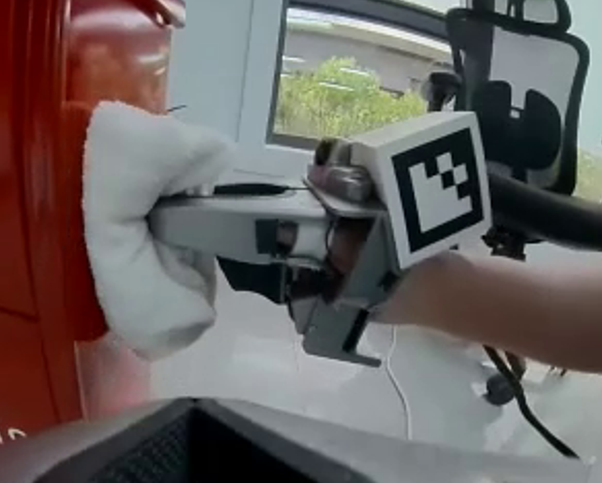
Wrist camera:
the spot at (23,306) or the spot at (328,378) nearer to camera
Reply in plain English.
Between the spot at (23,306) and the spot at (328,378), the lens is nearest to the spot at (23,306).
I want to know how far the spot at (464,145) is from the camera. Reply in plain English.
Relative to the camera, the spot at (464,145) sits at a depth of 159 millimetres.
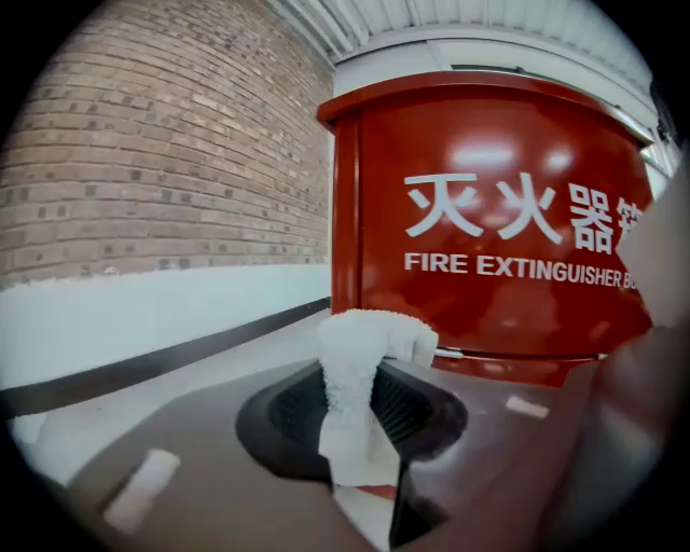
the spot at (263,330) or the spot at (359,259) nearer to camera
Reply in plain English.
Between the spot at (263,330) and the spot at (359,259), the lens is nearest to the spot at (359,259).
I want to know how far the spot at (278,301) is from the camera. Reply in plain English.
Relative to the camera, the spot at (278,301) sits at a depth of 845 millimetres.
